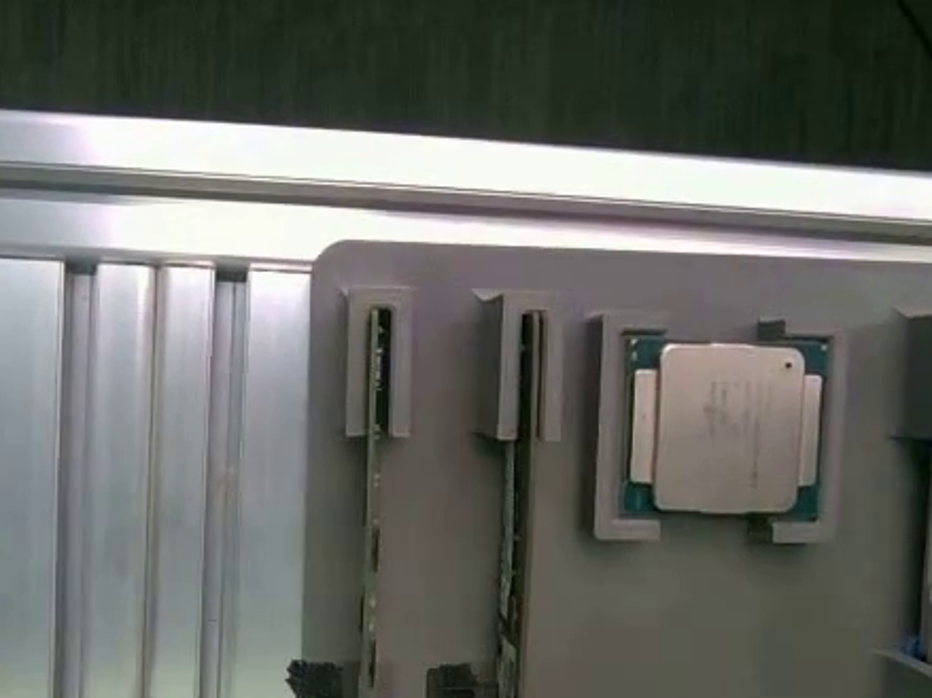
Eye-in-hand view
Q1. Does a 2.7 inches opening suffice to grasp the square silver CPU chip across its width?
A1. Yes

